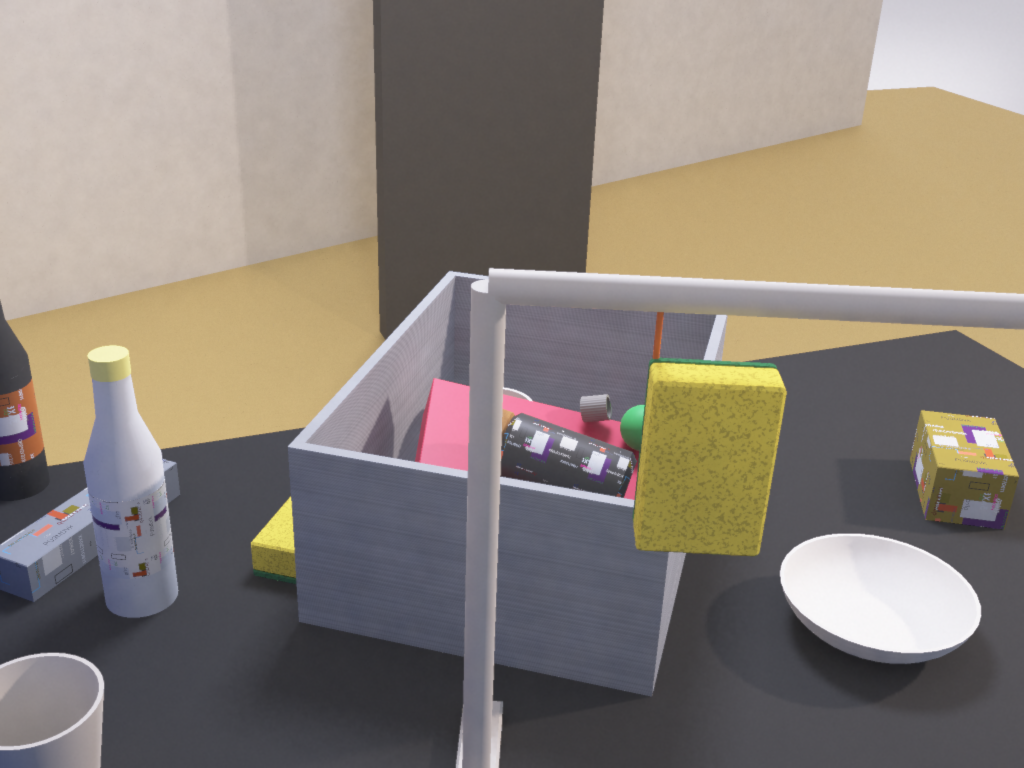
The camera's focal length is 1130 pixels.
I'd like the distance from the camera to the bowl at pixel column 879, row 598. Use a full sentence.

The bowl at pixel column 879, row 598 sits 99.9 centimeters from the camera.

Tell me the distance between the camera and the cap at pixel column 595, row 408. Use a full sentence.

From the lens, the cap at pixel column 595, row 408 is about 104.0 centimeters away.

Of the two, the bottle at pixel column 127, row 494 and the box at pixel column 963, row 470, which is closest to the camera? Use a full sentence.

Comparing the bottle at pixel column 127, row 494 with the box at pixel column 963, row 470, the nearer to the camera is the bottle.

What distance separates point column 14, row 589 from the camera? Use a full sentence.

The camera sees point column 14, row 589 at a depth of 96.4 centimeters.

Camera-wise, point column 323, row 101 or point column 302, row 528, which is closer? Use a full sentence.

Looking at point column 323, row 101 and point column 302, row 528, the camera sits closer to point column 302, row 528.

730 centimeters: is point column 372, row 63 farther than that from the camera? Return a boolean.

False

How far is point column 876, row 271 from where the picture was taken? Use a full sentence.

As far as I can tell, point column 876, row 271 is 386.7 centimeters from the camera.

